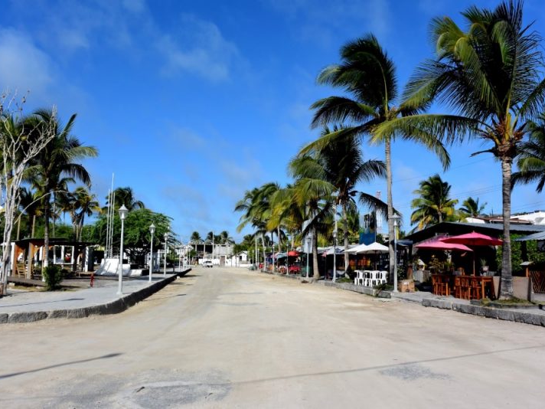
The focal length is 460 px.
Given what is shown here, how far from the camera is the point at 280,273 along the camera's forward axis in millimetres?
54158

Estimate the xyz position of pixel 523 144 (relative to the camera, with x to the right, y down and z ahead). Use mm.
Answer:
(14561, -3478, 26571)

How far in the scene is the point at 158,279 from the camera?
102ft

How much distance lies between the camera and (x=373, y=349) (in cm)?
782

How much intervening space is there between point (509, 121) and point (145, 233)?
31707mm

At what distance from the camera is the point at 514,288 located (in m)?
13.7

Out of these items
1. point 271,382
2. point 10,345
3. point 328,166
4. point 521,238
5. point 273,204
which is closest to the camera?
point 271,382

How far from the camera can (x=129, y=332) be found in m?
9.87

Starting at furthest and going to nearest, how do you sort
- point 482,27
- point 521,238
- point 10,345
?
point 521,238 → point 482,27 → point 10,345

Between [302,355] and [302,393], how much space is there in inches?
83.4

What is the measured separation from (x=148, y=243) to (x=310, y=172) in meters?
18.7

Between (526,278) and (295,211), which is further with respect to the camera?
(295,211)

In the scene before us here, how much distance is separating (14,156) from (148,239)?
2324 cm

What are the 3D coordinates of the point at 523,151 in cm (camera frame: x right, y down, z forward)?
(1431, -304, 2620)

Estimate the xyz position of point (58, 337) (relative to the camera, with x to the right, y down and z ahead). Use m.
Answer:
(-4.29, 2.67, 9.20)

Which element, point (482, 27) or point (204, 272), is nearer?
point (482, 27)

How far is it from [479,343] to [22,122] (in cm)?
2012

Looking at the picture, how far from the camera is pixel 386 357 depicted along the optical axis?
7175mm

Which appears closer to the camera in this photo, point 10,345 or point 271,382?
point 271,382

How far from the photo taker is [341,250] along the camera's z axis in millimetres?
35352

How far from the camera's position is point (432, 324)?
11.4 meters

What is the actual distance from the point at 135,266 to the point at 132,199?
82.9 feet

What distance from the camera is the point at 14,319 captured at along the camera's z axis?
11.0 meters
